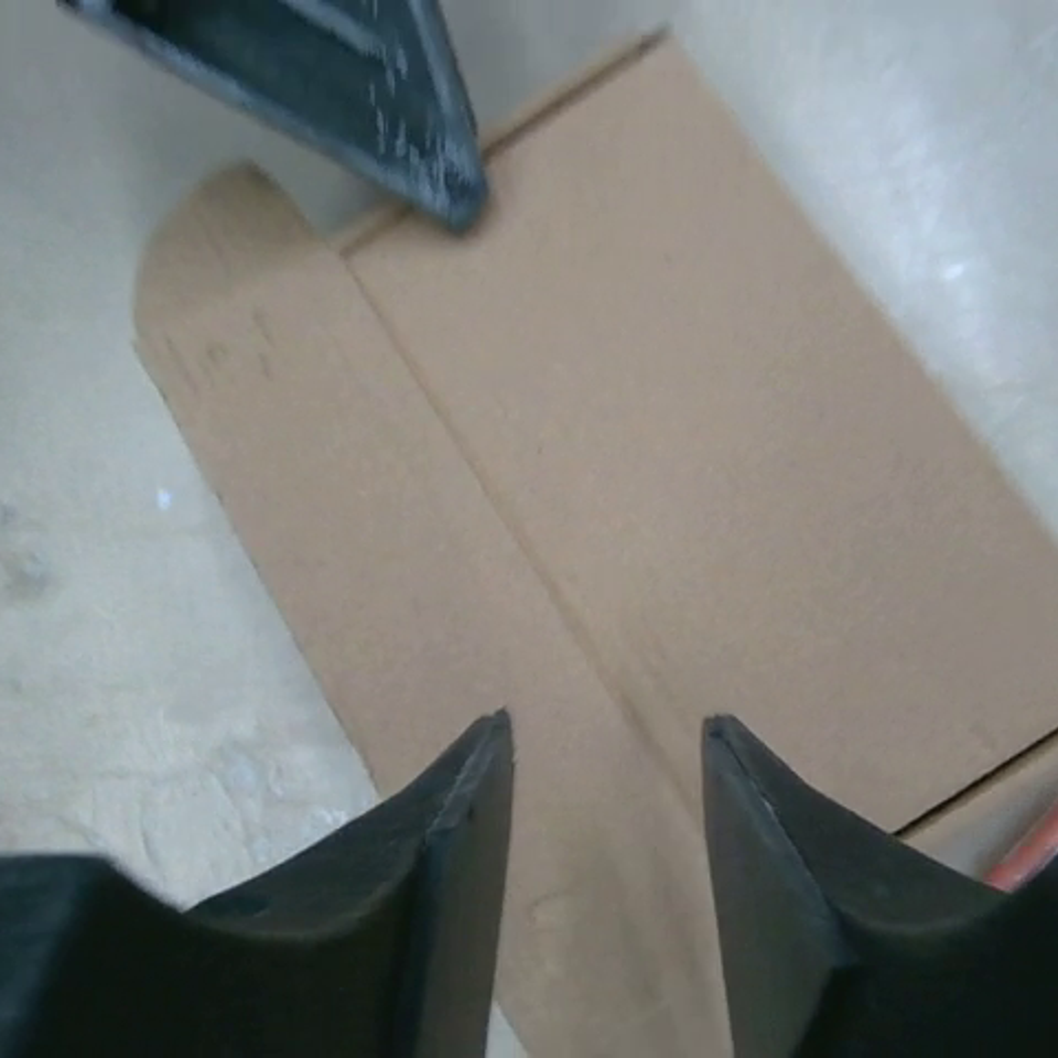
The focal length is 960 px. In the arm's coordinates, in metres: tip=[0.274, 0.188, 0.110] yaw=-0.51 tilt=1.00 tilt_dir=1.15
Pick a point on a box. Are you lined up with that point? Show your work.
Box: at (620, 501)
Spot straight below the gripper: (643, 711)
Gap right in the image: about -0.005 m
Gap up in the image: about 0.043 m
Image right, in the arm's axes = (cos(yaw), sin(yaw)) = (cos(-0.51), sin(-0.51)) = (0.873, -0.488)
Image up, in the arm's axes = (-sin(yaw), cos(yaw)) = (0.488, 0.873)
Move = gap right * image right + gap up * image up = -0.005 * (0.873, -0.488) + 0.043 * (0.488, 0.873) = (0.017, 0.040) m
Goal = tip + move = (0.274, 0.188) + (0.017, 0.040) = (0.291, 0.228) m
Distance to move = sqrt(0.017^2 + 0.040^2) = 0.043 m
Lined up (within 0.02 m)? 0.043 >= 0.02, so no
